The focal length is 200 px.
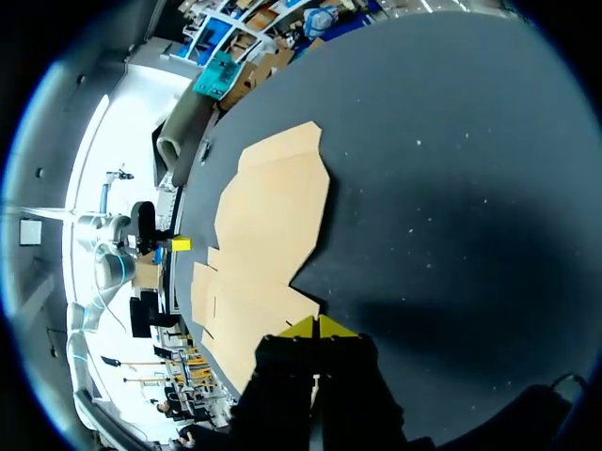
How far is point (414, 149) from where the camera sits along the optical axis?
4.90 inches

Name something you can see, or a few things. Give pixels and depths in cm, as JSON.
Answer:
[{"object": "cardboard", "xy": [268, 225], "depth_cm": 22.7}]

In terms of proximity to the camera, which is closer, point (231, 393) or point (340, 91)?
point (340, 91)

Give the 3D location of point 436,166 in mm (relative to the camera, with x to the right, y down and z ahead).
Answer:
(86, -52, 112)

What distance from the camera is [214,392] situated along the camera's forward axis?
2.141 m

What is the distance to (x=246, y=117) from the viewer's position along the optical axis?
358mm

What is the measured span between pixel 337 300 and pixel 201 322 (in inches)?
13.71

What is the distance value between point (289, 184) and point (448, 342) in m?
0.208

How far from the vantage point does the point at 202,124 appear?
5.036 ft

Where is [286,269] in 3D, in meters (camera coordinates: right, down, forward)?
(-0.028, 0.029, 0.195)

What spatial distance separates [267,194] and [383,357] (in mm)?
217

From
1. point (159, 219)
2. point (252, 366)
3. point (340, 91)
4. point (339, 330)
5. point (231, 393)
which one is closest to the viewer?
point (339, 330)

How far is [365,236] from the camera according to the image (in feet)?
0.476

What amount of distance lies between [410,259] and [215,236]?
0.338 meters

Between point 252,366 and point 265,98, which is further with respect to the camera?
point 265,98

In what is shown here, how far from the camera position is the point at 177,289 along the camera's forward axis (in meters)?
0.601

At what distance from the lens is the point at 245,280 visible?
0.249 metres

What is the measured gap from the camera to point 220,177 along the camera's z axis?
1.263 ft
